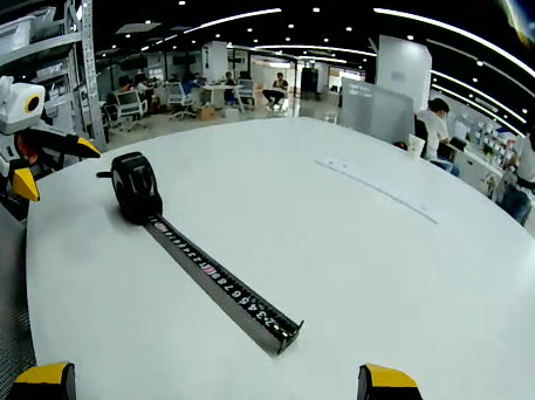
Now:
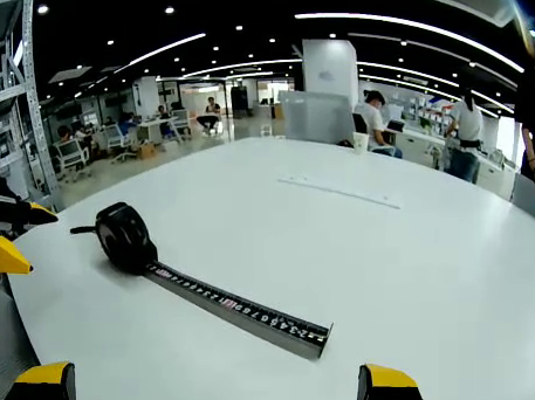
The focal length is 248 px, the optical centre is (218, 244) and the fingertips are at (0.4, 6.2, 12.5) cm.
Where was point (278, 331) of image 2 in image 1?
[244, 312]
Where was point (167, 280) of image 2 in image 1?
[162, 234]
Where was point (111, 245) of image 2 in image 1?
[120, 191]
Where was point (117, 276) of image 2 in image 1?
[121, 222]
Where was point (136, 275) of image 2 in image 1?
[137, 224]
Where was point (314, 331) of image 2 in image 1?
[281, 323]
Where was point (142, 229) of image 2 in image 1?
[148, 180]
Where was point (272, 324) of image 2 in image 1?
[241, 302]
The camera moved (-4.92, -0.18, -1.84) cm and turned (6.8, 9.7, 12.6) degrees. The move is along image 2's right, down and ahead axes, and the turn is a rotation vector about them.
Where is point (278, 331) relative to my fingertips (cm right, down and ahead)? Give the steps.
Same point in image 1: (244, 312)
Lens distortion: small
Without the rotation = (244, 312) rotated by (-6.8, -9.7, -12.6) degrees = (220, 341)
Parallax in x = 220 - 278 = -58 px
Pixels from centre = 220 - 218 = 2 px
Depth = (focal length * move right - pixels from centre * move ahead) / parallax = (248 * (-4.92) - 2 * (-1.84)) / (-58) = (-1220.16 - (-3.68)) / (-58) = -1216.48 / (-58) = 21.0 cm
Right of the camera ≈ 5.4 cm
Down from the camera ≈ 7.9 cm
From the fingertips = (right, down, depth) - fingertips = (5.4, 7.9, 21.0) - (0.4, 6.2, 12.5) = (5.0, 1.7, 8.5) cm
Would the fingertips close on that exact spot? no
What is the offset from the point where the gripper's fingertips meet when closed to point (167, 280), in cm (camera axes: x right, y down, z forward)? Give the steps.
Same point in image 1: (162, 234)
Lens distortion: small
Without the rotation = (162, 234) rotated by (-6.8, -9.7, -12.6) degrees = (118, 282)
Parallax in x = 118 - 167 = -49 px
Pixels from centre = 118 - 218 = -100 px
Depth = (focal length * move right - pixels from centre * move ahead) / parallax = (248 * (-4.92) - (-100) * (-1.84)) / (-49) = (-1220.16 - 184) / (-49) = -1404.16 / (-49) = 28.7 cm
Right of the camera = (x - centre x) * depth / focal length = (167 - 218) * 28.7 / 248 = -5.9 cm
Down from the camera = (y - centre y) * depth / focal length = (280 - 244) * 28.7 / 248 = 4.2 cm
From the fingertips = (right, down, depth) - fingertips = (-5.9, 4.2, 28.7) - (0.4, 6.2, 12.5) = (-6.3, -2.0, 16.2) cm
Would the fingertips close on that exact spot? no
